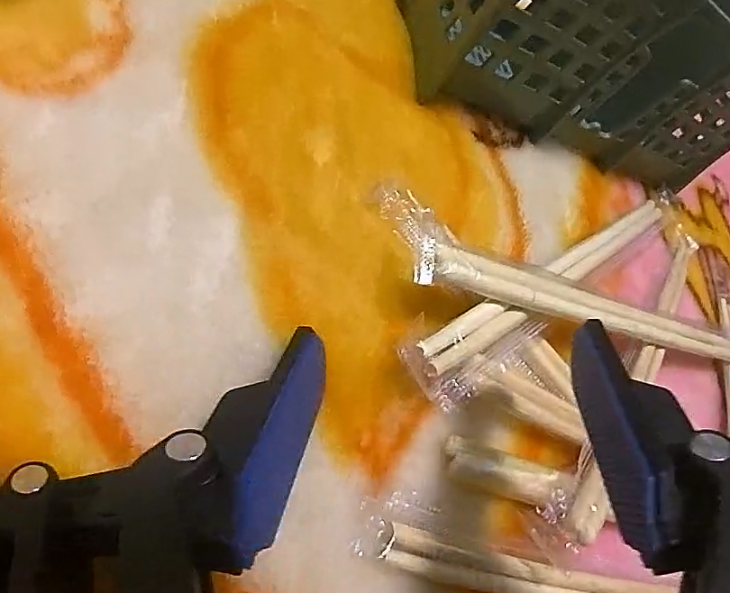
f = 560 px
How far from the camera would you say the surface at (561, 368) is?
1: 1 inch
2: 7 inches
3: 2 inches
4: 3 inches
2
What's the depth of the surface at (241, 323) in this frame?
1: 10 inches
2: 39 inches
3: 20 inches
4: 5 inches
4
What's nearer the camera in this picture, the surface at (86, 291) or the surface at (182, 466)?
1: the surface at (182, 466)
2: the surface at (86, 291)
1
